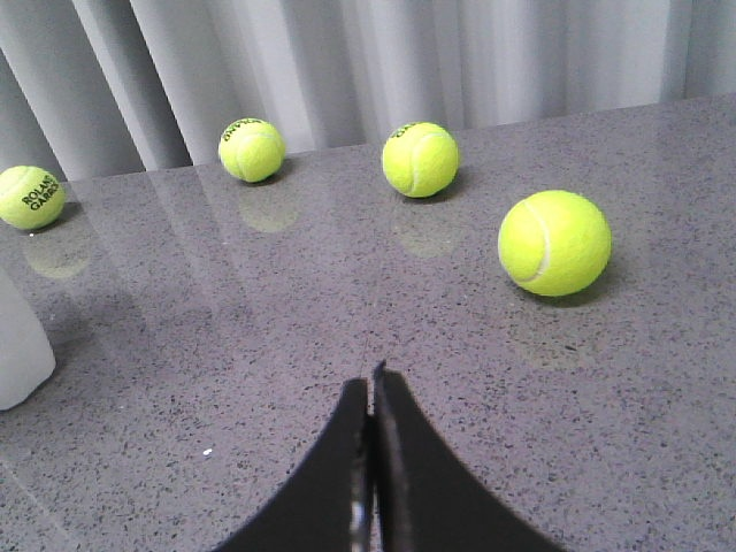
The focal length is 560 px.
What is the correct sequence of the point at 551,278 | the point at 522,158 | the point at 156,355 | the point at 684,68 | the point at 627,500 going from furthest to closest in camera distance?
the point at 684,68
the point at 522,158
the point at 156,355
the point at 551,278
the point at 627,500

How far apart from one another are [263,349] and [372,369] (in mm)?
81

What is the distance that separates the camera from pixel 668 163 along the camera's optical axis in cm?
48.4

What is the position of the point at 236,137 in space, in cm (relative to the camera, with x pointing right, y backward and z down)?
(-13.1, -58.1, -12.8)

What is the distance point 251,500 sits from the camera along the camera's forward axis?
284 mm

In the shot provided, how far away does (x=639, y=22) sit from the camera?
0.570 m

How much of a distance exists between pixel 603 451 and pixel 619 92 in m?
0.469

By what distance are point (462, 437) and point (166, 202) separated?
45.4 cm

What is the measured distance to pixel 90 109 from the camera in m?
0.711

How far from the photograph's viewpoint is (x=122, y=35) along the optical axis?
25.32 inches

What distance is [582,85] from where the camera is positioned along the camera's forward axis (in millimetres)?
627

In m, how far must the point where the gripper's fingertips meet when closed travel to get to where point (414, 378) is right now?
0.218

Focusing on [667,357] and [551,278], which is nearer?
[667,357]

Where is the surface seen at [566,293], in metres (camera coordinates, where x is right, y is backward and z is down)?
(0.126, -0.354, 0.019)

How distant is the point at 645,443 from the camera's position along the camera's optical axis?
26.8 centimetres

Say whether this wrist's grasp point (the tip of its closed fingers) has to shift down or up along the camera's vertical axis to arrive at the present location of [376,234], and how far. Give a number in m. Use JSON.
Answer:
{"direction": "up", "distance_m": 0.056}

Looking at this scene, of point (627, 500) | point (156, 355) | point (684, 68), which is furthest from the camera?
point (684, 68)

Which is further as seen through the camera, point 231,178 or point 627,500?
point 231,178

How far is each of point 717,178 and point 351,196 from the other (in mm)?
307

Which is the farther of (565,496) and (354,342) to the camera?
(354,342)

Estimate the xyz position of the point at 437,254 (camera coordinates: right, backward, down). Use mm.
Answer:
(56, -436, -6)

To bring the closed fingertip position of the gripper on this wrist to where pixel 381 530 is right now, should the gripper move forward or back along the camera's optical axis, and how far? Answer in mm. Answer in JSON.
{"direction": "back", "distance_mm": 22}

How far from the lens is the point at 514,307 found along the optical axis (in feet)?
1.199

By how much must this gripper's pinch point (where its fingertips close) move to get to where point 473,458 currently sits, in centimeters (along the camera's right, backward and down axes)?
(5.0, -16.2, 6.4)

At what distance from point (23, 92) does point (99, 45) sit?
0.145m

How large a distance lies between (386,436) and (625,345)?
274 millimetres

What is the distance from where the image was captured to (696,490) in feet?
0.804
